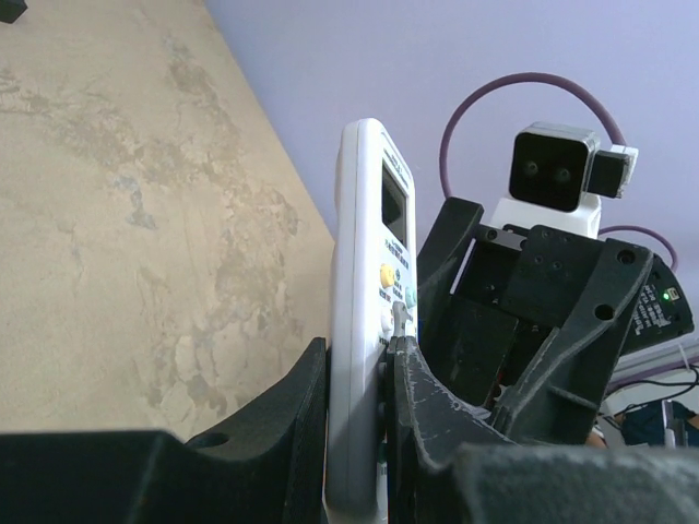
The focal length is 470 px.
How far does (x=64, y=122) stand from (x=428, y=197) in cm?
51.2

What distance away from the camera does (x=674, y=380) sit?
72.0 cm

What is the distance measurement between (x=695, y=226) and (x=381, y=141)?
711 mm

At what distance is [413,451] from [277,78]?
2.658 feet

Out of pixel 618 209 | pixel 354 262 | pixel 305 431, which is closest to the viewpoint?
pixel 305 431

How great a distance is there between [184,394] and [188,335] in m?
0.056

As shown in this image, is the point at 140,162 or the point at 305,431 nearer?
the point at 305,431

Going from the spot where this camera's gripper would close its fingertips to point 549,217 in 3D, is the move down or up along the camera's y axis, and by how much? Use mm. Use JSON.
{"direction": "up", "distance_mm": 51}

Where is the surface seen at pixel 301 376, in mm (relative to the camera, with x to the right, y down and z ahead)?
(-11, 26, 109)

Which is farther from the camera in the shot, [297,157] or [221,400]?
[297,157]

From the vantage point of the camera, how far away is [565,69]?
652 mm

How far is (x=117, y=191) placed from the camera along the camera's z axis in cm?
45.4

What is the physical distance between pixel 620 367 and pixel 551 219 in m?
0.633

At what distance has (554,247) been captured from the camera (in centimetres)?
23.4

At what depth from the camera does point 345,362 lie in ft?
0.426

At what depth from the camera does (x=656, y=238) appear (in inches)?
26.46

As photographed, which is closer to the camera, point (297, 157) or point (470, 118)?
point (470, 118)

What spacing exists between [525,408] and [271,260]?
488mm

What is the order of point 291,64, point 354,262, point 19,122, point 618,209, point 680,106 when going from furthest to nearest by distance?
point 291,64, point 618,209, point 680,106, point 19,122, point 354,262

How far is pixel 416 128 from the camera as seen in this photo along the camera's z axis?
74.8 cm

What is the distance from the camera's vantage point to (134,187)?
1.550 feet

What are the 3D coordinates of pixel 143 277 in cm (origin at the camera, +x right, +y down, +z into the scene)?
(-18.3, 1.4, 43.8)

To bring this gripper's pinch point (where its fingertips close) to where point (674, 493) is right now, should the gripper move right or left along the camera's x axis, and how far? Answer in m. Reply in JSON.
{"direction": "right", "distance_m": 0.017}

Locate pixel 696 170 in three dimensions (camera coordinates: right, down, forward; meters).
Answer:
(0.506, -0.134, 0.635)

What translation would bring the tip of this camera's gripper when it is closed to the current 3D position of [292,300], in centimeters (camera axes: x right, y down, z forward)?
(-7.9, 2.5, 47.2)

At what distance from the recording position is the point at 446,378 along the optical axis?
0.238 m

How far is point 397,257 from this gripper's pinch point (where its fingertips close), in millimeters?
33
